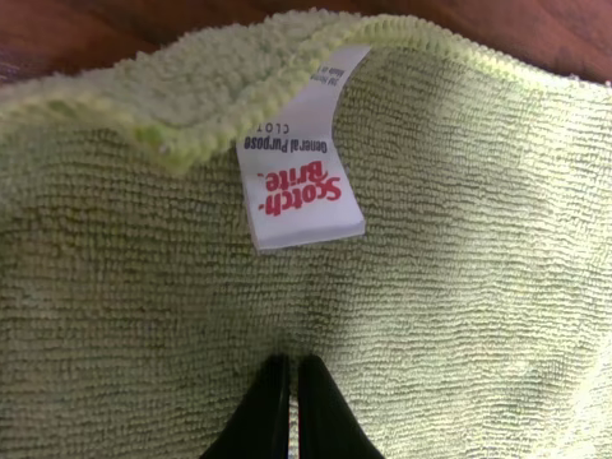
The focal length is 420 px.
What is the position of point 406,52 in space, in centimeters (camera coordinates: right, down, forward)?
(2.1, -3.7, 8.6)

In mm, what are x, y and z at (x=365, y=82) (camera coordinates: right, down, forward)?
(12, -30, 84)

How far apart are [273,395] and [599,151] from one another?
117 millimetres

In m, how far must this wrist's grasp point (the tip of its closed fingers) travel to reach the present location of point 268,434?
0.034

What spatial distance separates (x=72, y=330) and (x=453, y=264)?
0.088m

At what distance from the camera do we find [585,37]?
0.377 feet

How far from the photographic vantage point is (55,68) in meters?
0.063

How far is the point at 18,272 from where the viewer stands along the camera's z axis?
6.4cm

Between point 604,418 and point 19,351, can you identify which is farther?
point 604,418

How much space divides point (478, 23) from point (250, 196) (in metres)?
0.070

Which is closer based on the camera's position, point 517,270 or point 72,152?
point 72,152

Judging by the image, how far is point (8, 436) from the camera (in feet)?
0.220

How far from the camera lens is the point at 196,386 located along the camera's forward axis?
0.082m

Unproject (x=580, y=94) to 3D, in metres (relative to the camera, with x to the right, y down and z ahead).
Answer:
(0.074, -0.036, 0.113)

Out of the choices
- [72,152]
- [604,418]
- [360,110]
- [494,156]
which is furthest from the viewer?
[604,418]

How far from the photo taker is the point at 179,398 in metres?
0.080

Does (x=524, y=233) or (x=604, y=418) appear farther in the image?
(x=604, y=418)

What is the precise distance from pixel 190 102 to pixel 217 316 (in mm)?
41

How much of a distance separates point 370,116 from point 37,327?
74mm

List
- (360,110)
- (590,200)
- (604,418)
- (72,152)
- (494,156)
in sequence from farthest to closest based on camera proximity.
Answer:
(604,418) → (590,200) → (494,156) → (360,110) → (72,152)

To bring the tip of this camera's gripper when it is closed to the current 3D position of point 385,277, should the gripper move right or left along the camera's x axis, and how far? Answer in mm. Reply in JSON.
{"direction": "right", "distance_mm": 23}

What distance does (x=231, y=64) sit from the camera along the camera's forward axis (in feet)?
0.216

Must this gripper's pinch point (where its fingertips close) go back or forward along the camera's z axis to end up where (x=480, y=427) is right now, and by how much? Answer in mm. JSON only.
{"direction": "forward", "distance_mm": 32}

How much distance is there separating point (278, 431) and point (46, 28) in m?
0.073

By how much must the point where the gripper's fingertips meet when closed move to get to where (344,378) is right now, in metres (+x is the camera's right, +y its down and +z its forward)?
(0.014, 0.002, 0.005)

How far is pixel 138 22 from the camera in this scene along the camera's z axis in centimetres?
6.7

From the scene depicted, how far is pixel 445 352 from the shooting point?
113 millimetres
